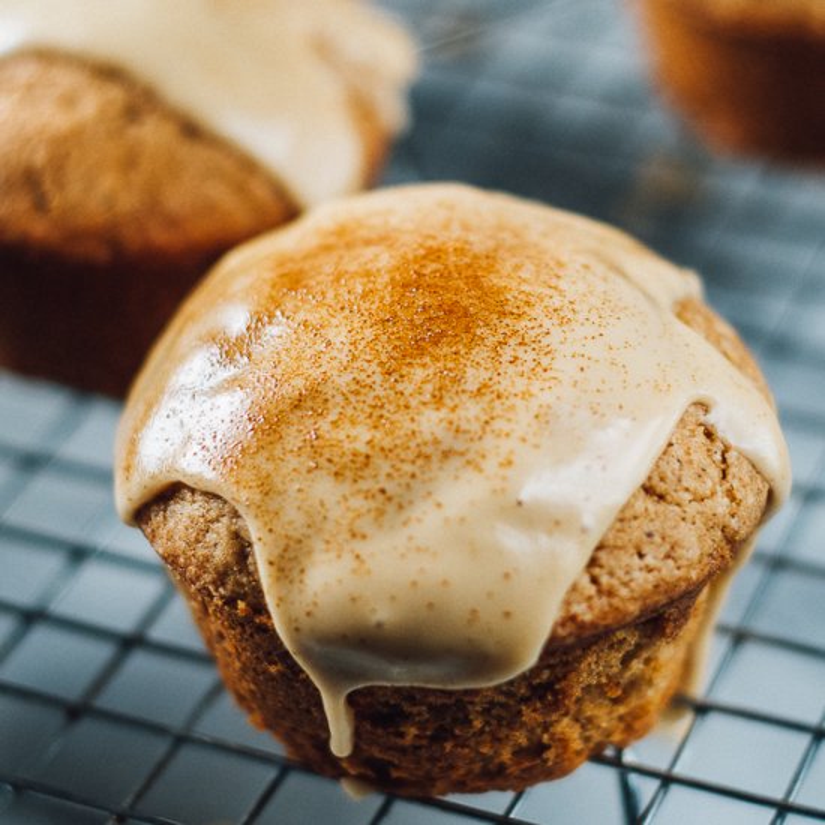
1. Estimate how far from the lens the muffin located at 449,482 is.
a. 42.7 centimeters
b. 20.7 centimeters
b.
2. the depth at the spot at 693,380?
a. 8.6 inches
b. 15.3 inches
a.
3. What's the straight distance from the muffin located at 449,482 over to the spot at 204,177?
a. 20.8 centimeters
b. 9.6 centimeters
b.
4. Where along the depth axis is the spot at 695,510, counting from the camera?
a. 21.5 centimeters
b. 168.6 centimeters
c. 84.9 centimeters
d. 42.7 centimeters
a.
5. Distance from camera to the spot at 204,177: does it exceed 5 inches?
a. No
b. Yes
b.
